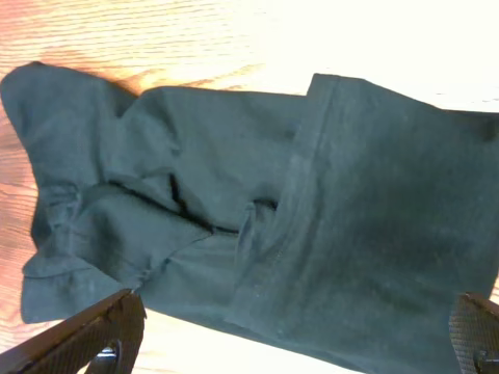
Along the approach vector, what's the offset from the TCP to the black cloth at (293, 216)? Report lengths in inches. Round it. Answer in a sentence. Only counting the approach direction, the black cloth at (293, 216) is forward of the fingertip plane by 7 in.
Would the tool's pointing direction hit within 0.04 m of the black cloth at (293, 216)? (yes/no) No
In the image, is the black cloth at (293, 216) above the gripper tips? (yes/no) Yes.
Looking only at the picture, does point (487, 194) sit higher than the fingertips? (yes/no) Yes.
